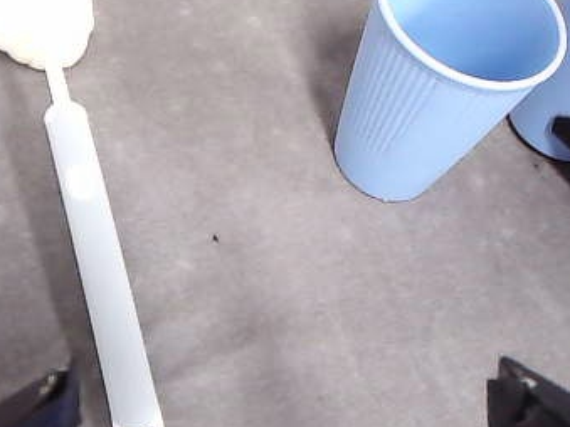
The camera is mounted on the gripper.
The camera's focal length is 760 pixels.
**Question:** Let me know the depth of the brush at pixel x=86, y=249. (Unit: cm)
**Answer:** 32.4 cm

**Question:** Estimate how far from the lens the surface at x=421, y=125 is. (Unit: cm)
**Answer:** 33.1 cm

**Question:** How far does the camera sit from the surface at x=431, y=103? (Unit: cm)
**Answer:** 31.8 cm

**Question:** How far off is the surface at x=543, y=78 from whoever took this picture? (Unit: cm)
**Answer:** 30.7 cm

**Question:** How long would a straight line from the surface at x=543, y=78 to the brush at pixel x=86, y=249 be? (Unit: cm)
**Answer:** 20.1 cm

